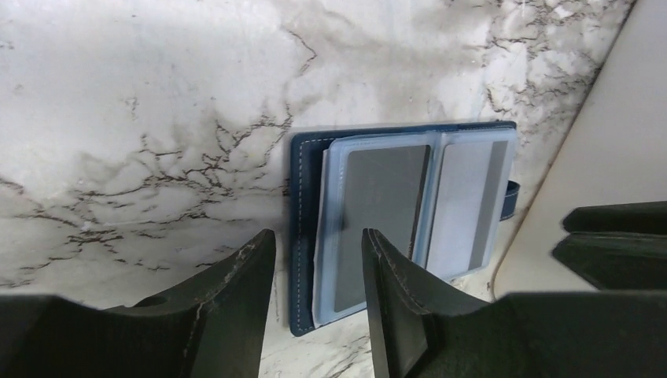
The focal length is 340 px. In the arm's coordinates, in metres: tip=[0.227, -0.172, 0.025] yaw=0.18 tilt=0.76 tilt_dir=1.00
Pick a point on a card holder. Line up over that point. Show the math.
Card holder: pixel (309, 145)
Where the gripper would land: (310, 228)
Error right in the image ≈ 0.001 m
Error up in the image ≈ 0.038 m
Image right, in the arm's axes = (cos(yaw), sin(yaw)) = (cos(0.18), sin(0.18)) = (0.984, 0.179)
Image up, in the arm's axes = (-sin(yaw), cos(yaw)) = (-0.179, 0.984)
Move = error right × image right + error up × image up = 0.001 × (0.984, 0.179) + 0.038 × (-0.179, 0.984) = (-0.006, 0.038) m
Goal = tip + move = (0.227, -0.172) + (-0.006, 0.038) = (0.221, -0.134) m
Length of the move = √((-0.006)² + 0.038²) = 0.038 m
Lined up already (within 0.02 m)? 0.038 ≥ 0.02, so no
